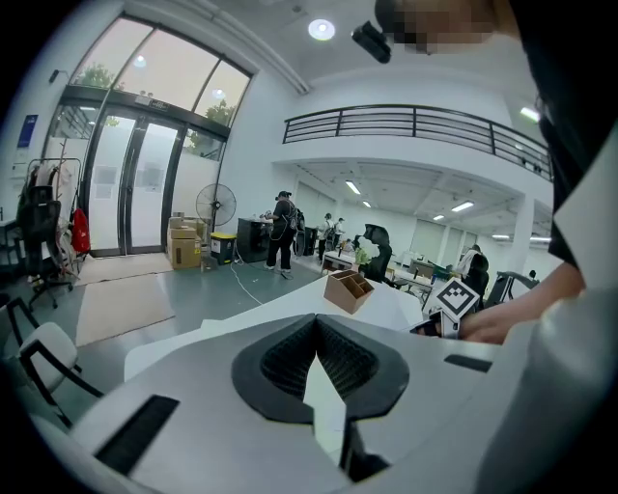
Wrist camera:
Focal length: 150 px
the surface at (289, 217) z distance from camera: 2.48 metres.
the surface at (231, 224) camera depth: 2.99 metres.
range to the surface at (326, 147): 2.61 metres.
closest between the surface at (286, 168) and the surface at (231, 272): The surface at (231, 272).
